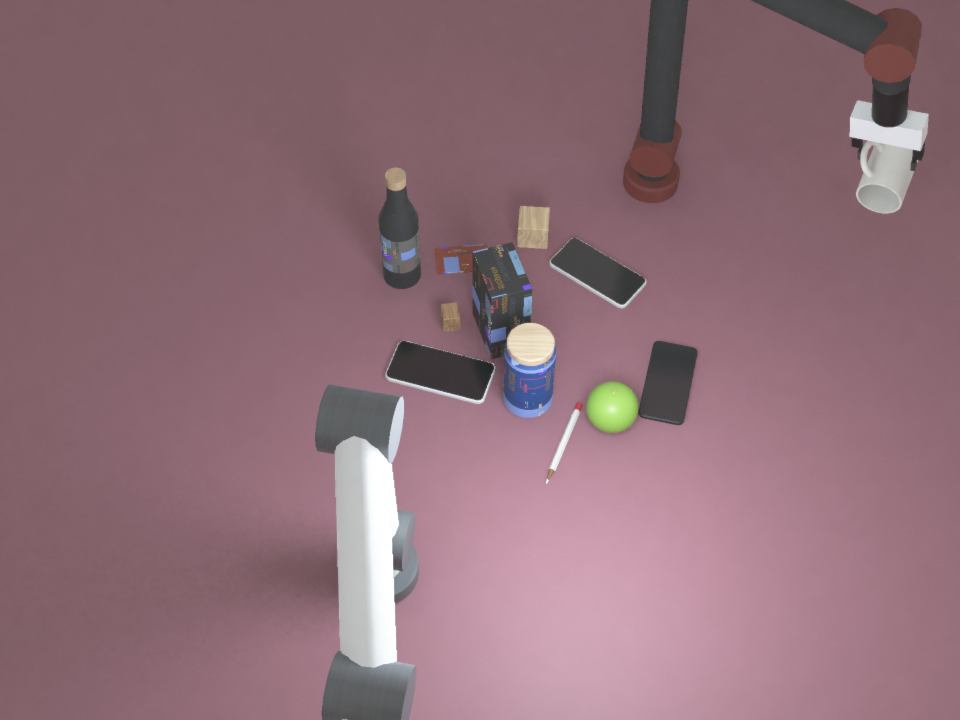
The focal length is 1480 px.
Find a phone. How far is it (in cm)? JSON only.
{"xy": [668, 383], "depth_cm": 221.3}
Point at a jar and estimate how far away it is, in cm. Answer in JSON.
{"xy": [529, 370], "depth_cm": 208.0}
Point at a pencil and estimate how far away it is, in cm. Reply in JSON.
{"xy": [564, 439], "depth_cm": 215.4}
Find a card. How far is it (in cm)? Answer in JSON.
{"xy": [455, 258], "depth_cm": 236.0}
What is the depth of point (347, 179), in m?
2.458
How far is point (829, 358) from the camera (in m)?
2.250
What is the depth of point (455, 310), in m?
2.261
